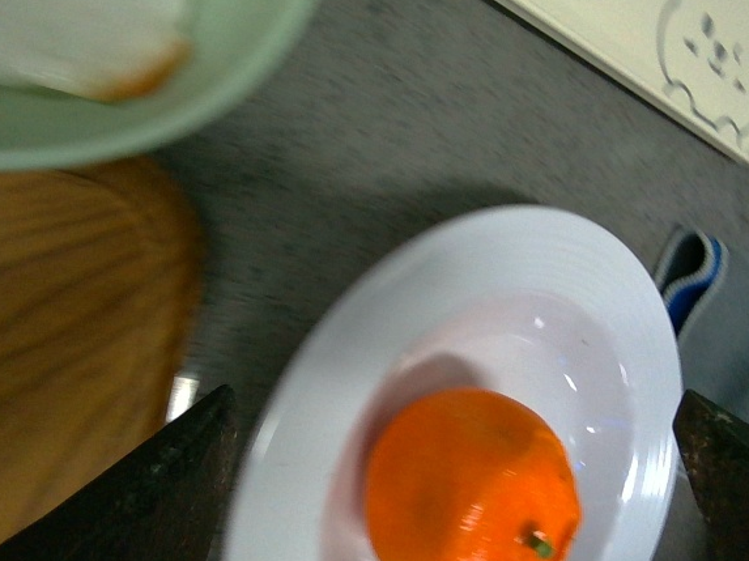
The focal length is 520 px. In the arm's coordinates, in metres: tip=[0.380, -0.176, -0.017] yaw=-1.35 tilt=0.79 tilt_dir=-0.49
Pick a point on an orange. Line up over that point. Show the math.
Orange: pixel (472, 502)
Spot straight below the gripper: (335, 395)
Offset right in the image ≈ 0.033 m
Offset up in the image ≈ -0.029 m
Image right, in the arm's axes = (cos(yaw), sin(yaw)) = (cos(-1.35), sin(-1.35)) = (0.219, -0.976)
Image up, in the arm's axes = (-sin(yaw), cos(yaw)) = (0.976, 0.219)
Move = offset right · image right + offset up · image up = 0.033 · (0.219, -0.976) + (-0.029) · (0.976, 0.219) = (-0.021, -0.039) m
Goal = tip + move = (0.380, -0.176) + (-0.021, -0.039) = (0.359, -0.215) m
Length of the move = √((-0.021)² + (-0.039)²) = 0.044 m
Lined up before moving (within 0.02 m)? 0.044 ≥ 0.02, so no
